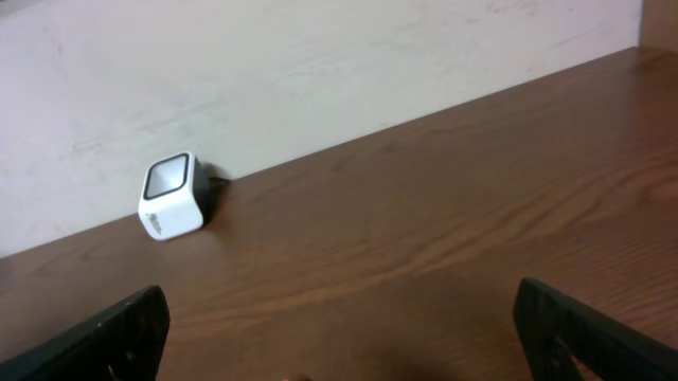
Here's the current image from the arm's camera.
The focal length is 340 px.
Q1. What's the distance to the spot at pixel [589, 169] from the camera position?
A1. 13.6 inches.

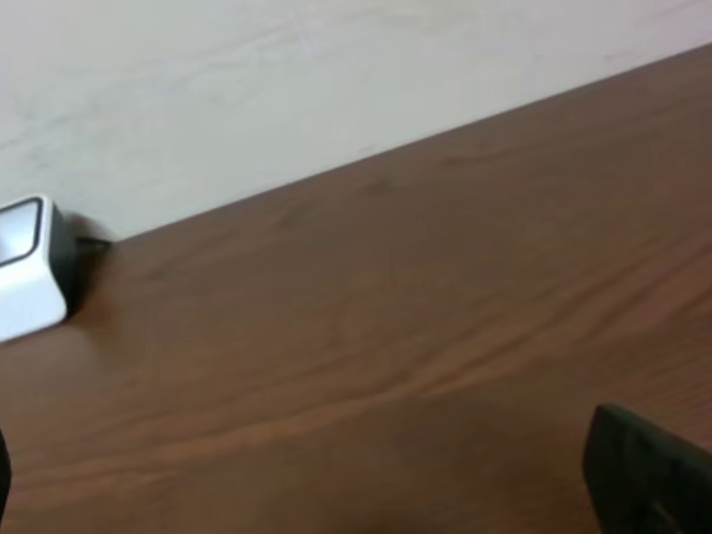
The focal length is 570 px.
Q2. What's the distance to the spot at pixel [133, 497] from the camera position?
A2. 12.0 inches.

